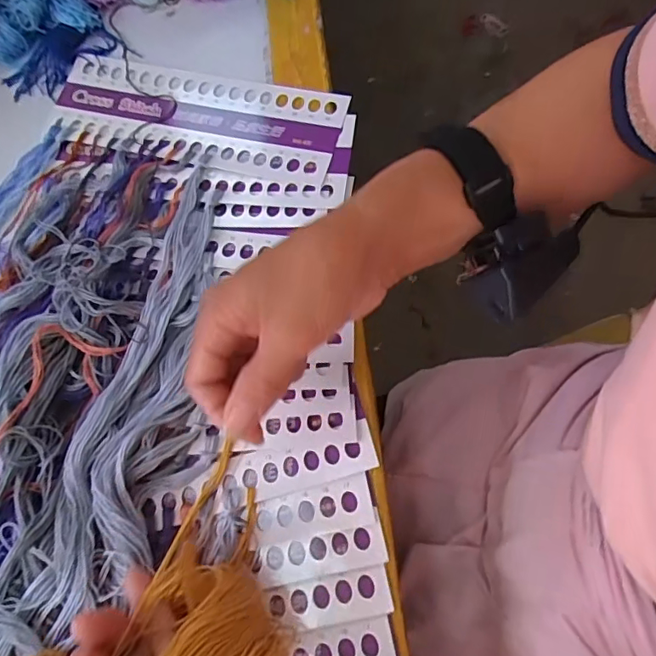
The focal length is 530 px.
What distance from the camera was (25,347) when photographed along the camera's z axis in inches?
13.54

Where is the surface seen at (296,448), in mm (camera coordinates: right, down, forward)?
(-20, 76, 335)

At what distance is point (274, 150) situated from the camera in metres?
0.399

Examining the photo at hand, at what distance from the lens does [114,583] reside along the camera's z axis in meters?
0.307

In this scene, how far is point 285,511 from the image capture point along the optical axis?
32.6 centimetres

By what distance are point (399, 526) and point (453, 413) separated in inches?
3.75

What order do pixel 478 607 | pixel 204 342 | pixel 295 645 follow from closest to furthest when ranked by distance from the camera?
pixel 204 342 < pixel 295 645 < pixel 478 607

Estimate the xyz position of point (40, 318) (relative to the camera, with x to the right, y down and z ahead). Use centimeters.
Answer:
(-19.5, -0.7, 35.4)

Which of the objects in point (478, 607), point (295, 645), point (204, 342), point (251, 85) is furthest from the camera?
point (251, 85)

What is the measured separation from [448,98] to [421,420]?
1.102 meters

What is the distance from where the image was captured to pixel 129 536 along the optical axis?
31.2 centimetres

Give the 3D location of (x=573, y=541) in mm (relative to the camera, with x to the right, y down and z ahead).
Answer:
(143, 124, 312)

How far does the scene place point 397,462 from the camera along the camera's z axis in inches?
16.54

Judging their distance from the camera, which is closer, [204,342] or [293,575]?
[204,342]

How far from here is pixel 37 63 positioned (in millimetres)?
448

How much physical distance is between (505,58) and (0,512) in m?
1.315

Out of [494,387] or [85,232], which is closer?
[85,232]

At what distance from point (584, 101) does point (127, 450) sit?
332mm

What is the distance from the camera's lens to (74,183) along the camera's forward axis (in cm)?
40.7

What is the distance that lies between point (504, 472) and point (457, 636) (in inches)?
4.55

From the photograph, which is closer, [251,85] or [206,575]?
[206,575]

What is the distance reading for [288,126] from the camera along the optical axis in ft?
1.335

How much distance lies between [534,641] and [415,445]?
147 millimetres
